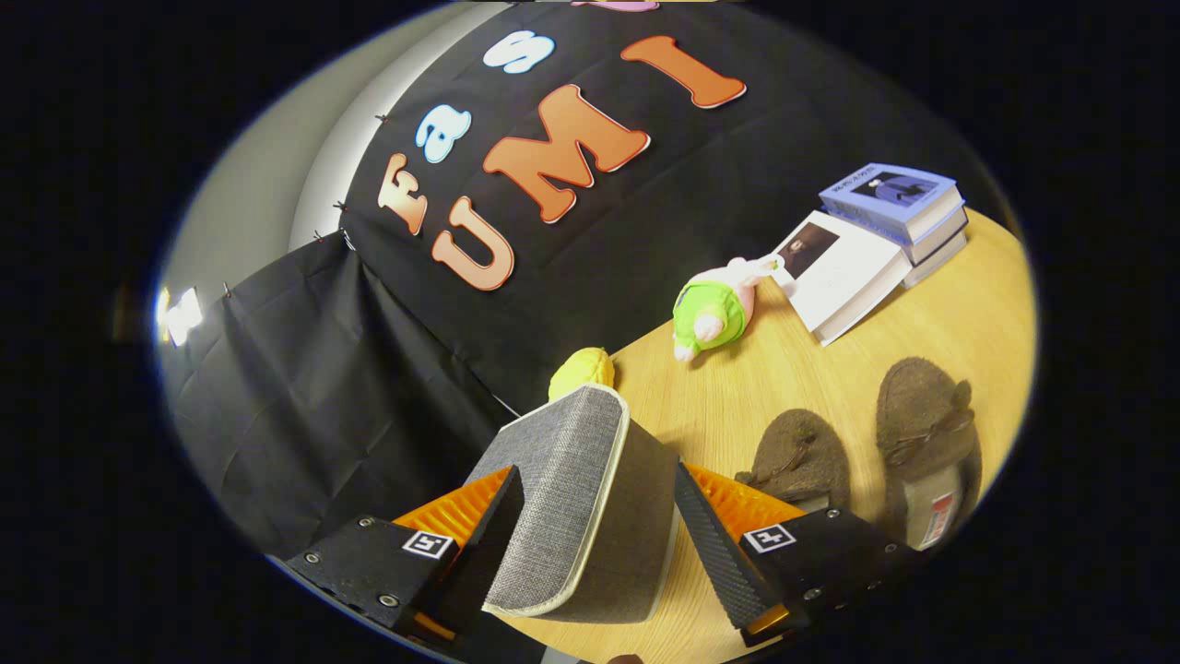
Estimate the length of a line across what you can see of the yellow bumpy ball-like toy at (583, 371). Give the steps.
True size ≈ 13.0 cm
Edges: (551, 378), (612, 365)
Size in pixels = sqrt((612 - 551)^2 + (378 - 365)^2) = 62 px
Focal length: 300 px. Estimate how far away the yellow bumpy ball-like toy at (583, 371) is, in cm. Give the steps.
Depth = focal length * true size / size in pixels = 300 * 13.0 / 62 = 62.9 cm
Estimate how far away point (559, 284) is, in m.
0.81
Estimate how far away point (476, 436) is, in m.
0.97
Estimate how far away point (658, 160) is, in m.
0.54
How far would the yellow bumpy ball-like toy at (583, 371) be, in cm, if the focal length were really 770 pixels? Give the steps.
Depth = focal length * true size / size in pixels = 770 * 13.0 / 62 = 161.5 cm
